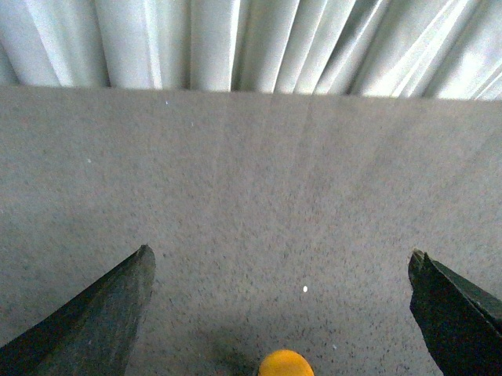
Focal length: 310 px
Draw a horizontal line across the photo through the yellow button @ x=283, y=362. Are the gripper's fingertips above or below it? above
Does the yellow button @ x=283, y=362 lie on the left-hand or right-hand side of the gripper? right
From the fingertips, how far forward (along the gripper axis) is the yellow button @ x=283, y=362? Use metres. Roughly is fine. 0.05 m
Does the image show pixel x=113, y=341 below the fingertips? yes
